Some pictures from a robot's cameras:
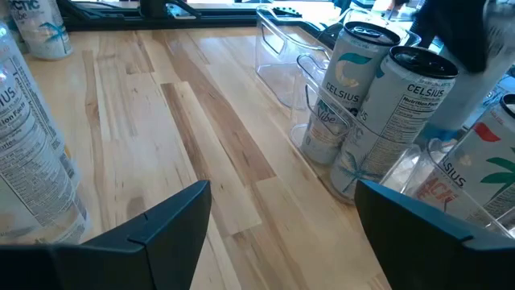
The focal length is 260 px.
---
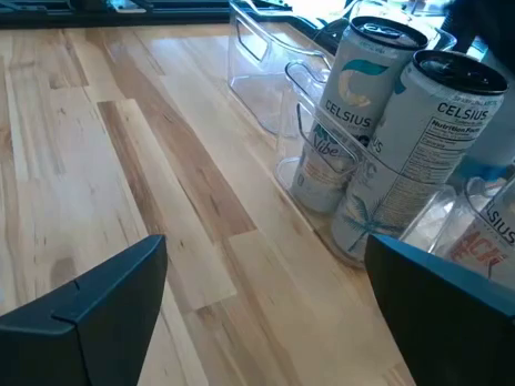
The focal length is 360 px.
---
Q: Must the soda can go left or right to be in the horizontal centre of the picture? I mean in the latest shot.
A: left
